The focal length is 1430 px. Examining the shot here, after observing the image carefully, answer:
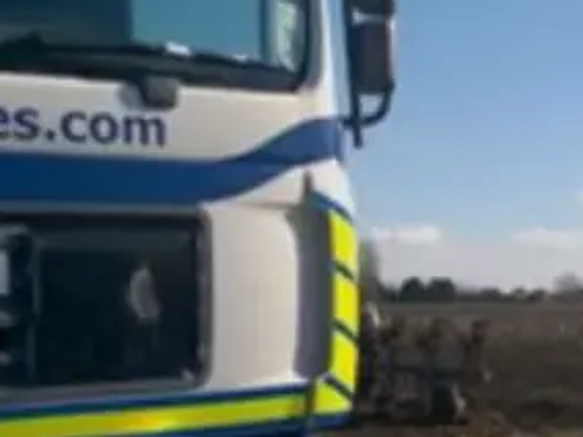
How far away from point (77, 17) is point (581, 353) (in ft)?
85.1

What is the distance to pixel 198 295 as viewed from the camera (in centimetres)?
359

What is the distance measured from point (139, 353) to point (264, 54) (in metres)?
0.93

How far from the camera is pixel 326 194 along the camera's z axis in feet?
12.8

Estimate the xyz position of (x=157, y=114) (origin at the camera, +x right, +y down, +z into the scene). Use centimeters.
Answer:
(-33, -26, 355)

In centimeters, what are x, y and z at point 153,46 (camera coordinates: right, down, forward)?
(-36, -44, 370)

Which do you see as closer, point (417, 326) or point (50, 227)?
point (50, 227)

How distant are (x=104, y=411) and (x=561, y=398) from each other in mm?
16382

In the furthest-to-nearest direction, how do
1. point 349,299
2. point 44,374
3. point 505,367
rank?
point 505,367 > point 349,299 > point 44,374

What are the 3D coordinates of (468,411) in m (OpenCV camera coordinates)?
(2.13, 2.32, 17.14)

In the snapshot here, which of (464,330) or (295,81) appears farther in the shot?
(464,330)

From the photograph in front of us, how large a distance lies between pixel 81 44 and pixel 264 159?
56 cm

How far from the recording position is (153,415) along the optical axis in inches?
137

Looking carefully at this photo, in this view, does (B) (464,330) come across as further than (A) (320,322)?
Yes

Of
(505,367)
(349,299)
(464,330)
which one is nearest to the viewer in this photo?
(349,299)

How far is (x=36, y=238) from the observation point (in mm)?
3332

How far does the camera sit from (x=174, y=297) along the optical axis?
3.55 m

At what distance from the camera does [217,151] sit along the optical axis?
143 inches

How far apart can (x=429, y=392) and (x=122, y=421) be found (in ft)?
45.6

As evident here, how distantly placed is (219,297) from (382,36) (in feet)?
3.90

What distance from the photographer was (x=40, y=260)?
334cm

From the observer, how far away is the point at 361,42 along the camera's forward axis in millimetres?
4425

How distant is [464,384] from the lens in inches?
733
